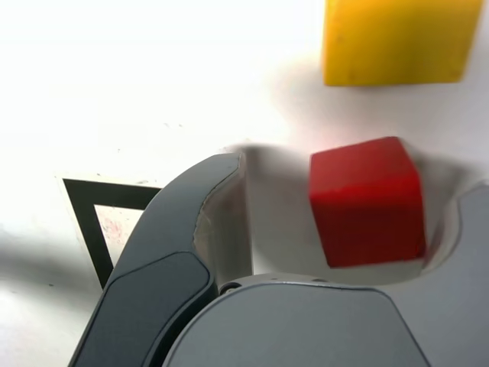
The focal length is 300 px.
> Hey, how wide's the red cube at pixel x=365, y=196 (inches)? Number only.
1.5
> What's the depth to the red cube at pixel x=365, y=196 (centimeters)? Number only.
11.0
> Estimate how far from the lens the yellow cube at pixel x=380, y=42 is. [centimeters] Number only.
8.7
